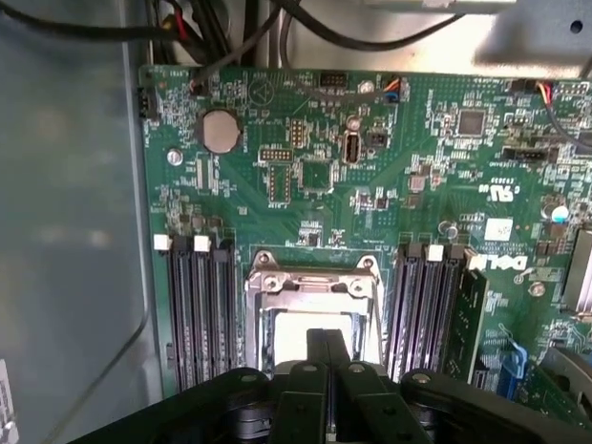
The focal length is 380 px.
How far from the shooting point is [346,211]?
0.645 ft

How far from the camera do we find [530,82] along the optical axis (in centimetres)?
16.5

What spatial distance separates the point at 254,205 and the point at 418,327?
0.113 m

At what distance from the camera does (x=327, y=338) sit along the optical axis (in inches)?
5.38

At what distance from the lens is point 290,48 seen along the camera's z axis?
189mm

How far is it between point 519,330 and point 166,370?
20.9 cm

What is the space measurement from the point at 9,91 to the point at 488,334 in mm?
241

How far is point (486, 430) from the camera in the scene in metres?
0.083

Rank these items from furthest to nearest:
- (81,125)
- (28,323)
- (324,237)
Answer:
(324,237) > (81,125) > (28,323)

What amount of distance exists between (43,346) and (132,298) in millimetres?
66

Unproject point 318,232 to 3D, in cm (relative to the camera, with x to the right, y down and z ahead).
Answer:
(1.2, 0.6, 20.0)

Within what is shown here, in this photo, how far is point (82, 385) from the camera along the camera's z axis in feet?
0.498

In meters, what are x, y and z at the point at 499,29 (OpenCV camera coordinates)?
(0.100, -0.094, 0.182)

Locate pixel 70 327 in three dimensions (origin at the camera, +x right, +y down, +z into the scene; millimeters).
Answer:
(-86, 41, 142)

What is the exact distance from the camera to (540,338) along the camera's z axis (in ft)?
0.694

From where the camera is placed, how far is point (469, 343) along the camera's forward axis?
0.602 feet

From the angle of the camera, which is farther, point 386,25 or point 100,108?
point 386,25

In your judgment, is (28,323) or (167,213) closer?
(28,323)

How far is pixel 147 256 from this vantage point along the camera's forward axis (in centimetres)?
20.4

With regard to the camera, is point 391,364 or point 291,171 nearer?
point 291,171

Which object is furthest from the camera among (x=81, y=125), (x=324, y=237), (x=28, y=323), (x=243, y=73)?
(x=324, y=237)

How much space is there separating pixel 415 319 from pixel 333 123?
0.115 m
